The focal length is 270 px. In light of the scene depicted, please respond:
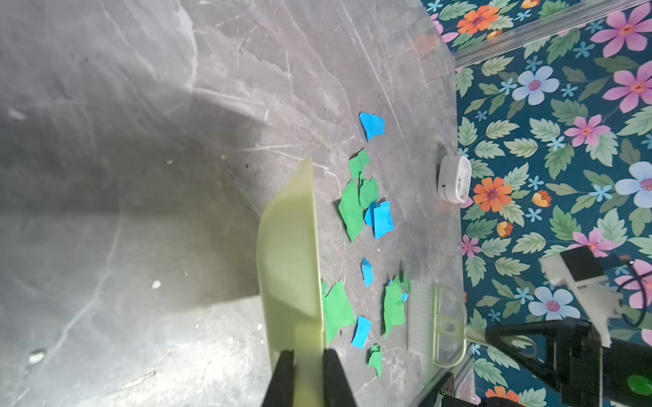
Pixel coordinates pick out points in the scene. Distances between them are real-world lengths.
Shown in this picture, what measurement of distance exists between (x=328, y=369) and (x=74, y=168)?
0.16 meters

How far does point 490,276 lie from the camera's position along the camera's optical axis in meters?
0.75

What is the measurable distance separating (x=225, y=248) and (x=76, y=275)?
87 mm

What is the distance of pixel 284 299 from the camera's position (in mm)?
107

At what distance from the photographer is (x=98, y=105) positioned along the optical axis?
0.15m

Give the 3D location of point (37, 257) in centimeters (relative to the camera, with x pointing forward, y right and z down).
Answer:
(12.3, -13.9, 2.5)

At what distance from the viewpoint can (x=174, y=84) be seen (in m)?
0.18

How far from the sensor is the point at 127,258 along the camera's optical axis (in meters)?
0.15

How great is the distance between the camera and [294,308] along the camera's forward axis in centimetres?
10.7

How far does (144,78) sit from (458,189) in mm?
609

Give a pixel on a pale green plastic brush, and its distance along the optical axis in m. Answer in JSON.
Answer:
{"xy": [443, 322], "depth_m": 0.419}

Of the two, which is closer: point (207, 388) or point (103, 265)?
point (103, 265)

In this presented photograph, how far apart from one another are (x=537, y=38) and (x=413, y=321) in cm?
72.9

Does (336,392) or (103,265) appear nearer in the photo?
(336,392)

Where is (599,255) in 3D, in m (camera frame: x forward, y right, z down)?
(0.629, 0.594, 0.106)

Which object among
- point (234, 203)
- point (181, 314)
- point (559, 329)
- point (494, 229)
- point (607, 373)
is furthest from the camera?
point (494, 229)

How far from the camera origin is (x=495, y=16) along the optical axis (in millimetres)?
689

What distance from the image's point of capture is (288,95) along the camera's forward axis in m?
0.26
